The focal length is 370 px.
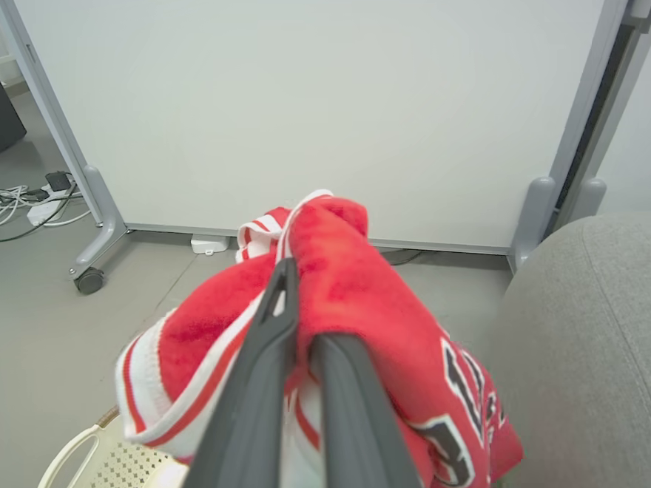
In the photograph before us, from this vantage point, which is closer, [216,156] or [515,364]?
[515,364]

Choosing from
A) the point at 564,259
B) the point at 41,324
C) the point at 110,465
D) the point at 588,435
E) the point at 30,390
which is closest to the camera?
the point at 588,435

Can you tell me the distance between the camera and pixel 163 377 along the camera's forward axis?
0.098 m

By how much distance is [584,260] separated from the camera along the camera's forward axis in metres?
0.349

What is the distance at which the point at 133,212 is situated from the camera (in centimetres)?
87.5

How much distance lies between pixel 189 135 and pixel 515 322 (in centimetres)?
65.2

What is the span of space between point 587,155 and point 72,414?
0.976m

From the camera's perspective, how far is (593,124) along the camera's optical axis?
58.3cm

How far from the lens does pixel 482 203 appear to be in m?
0.697

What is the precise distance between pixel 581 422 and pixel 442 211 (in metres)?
0.500

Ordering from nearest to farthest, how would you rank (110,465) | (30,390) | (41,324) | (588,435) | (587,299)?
(588,435) → (587,299) → (110,465) → (30,390) → (41,324)

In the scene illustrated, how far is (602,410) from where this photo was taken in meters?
0.253

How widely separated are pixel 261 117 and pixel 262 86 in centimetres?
5.6

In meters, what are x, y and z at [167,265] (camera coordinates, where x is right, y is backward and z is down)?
(-0.397, -0.880, 0.053)

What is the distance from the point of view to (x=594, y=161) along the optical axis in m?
0.610

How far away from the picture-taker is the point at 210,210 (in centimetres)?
82.6

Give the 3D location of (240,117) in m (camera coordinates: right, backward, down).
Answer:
(-0.162, -0.670, -0.237)

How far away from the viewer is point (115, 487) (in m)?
0.434

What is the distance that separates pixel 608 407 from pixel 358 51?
544 mm

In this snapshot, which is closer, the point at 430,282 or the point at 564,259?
the point at 564,259

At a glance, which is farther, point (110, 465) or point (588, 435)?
point (110, 465)

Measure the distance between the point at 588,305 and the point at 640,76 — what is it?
1.404 feet

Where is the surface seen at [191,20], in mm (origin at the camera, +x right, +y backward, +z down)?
(-220, -577, -369)
